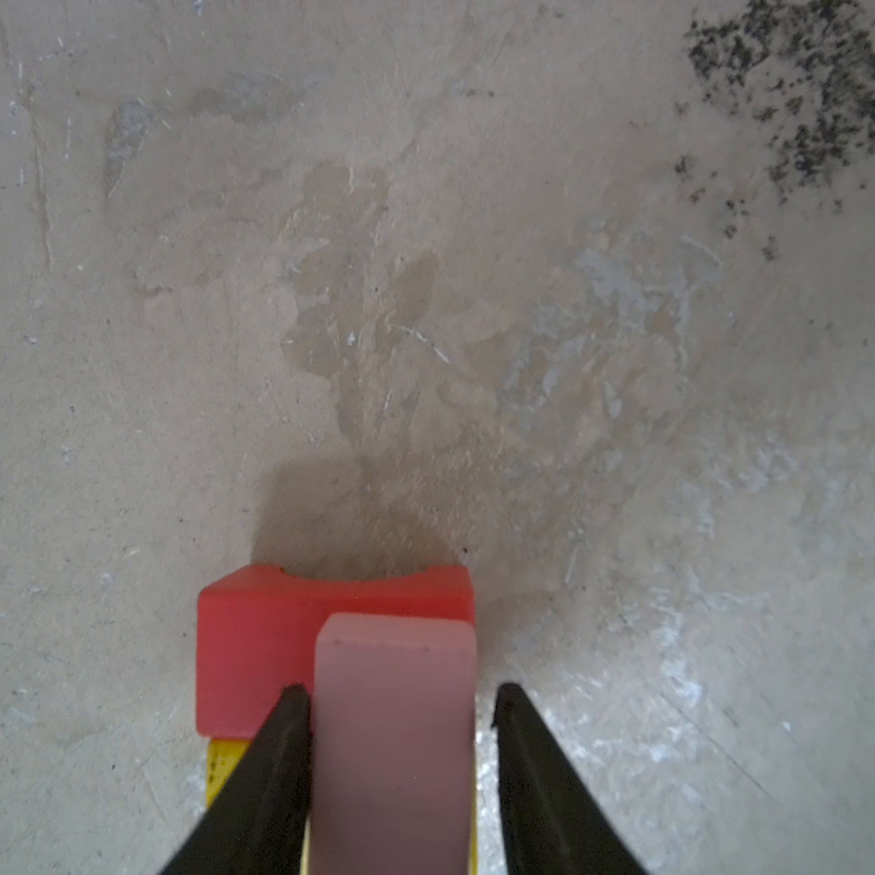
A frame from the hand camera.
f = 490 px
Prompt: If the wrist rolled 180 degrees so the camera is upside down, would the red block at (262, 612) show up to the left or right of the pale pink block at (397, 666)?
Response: right

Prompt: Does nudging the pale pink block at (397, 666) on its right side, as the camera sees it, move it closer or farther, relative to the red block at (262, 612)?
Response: closer

